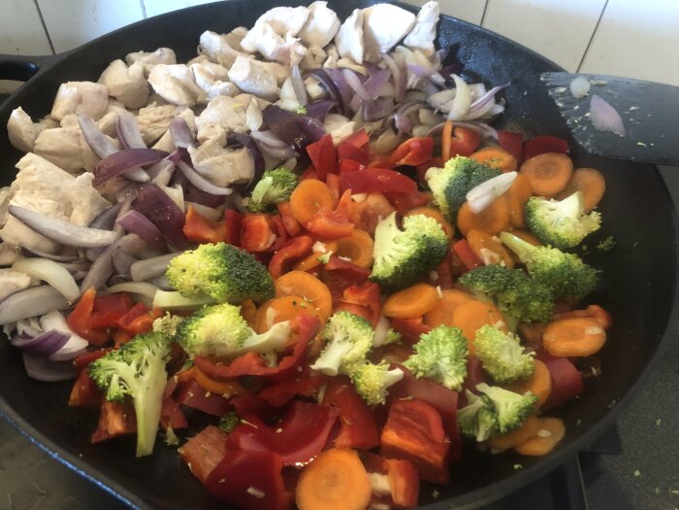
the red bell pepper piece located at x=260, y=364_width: 15 mm
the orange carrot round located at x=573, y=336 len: 30 mm
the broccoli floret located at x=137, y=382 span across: 31 mm
